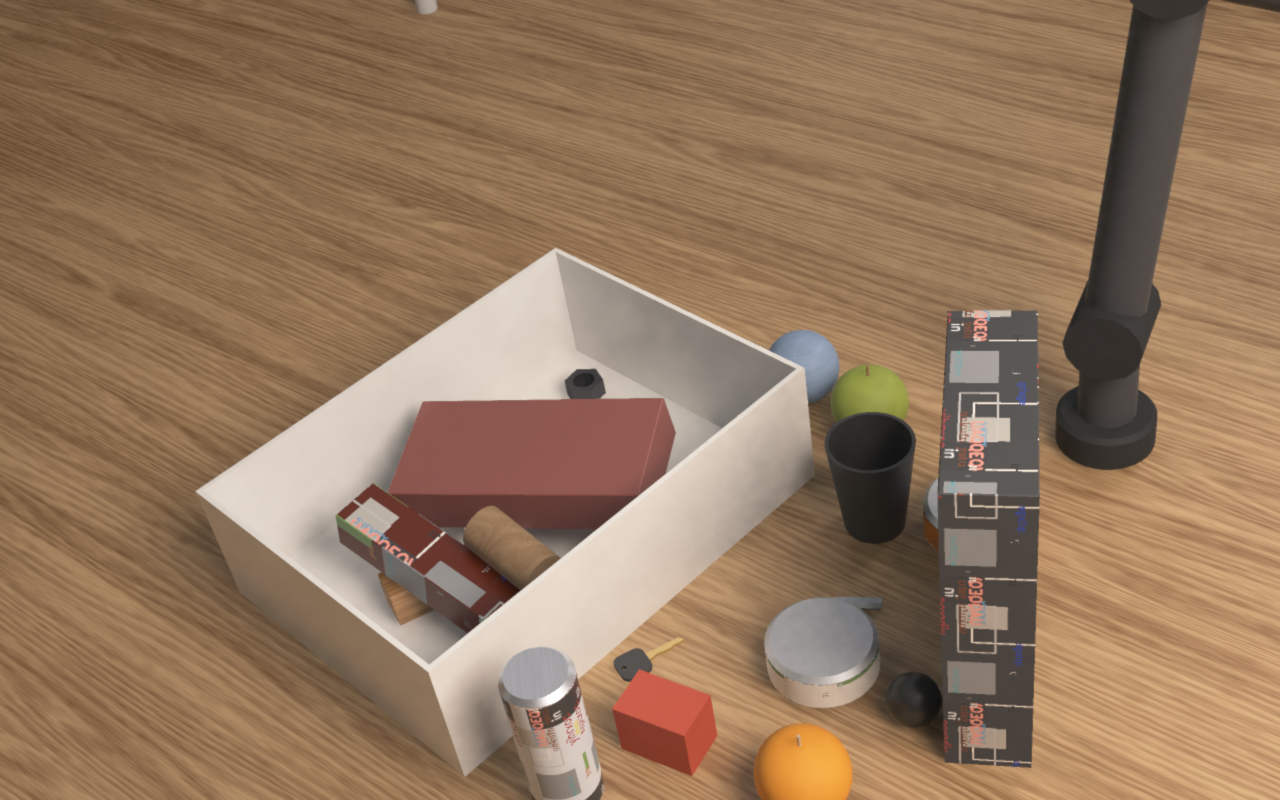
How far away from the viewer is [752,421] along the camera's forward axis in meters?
1.27

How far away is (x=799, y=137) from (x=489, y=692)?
85.3 centimetres

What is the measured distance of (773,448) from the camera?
1.31 metres

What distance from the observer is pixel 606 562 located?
1201mm

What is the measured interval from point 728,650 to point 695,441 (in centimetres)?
24.3

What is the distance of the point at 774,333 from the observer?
152.5 cm

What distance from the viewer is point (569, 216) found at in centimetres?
172.8

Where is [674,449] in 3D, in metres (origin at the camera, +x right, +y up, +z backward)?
(0.031, -0.044, -1.415)

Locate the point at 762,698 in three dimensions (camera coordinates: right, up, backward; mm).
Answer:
(92, -223, -1195)

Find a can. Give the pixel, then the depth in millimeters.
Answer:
[822, 652], 1175 millimeters

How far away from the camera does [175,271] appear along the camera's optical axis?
5.757 feet

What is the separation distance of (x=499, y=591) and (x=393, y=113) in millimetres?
897

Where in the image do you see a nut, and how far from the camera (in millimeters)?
(585, 384), 1497 millimeters

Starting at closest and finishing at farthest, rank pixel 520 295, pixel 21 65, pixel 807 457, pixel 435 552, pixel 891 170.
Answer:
1. pixel 435 552
2. pixel 807 457
3. pixel 520 295
4. pixel 891 170
5. pixel 21 65

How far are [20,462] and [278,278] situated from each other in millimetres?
334

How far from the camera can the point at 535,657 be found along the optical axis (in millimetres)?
1079

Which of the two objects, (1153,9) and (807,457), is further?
(807,457)

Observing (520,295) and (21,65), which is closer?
(520,295)

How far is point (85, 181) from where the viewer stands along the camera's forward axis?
193.5cm
